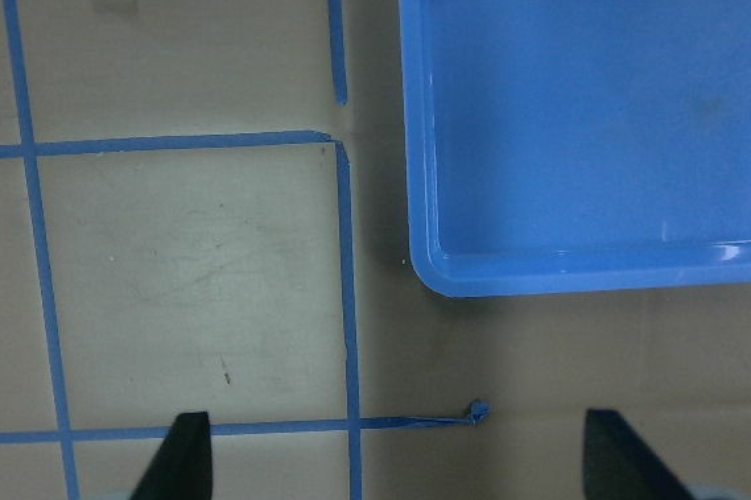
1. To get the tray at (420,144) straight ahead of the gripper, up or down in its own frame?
Move up.
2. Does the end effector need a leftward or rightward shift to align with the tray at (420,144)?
Right!
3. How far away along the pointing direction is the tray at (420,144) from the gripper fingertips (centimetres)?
28.8 cm ahead.
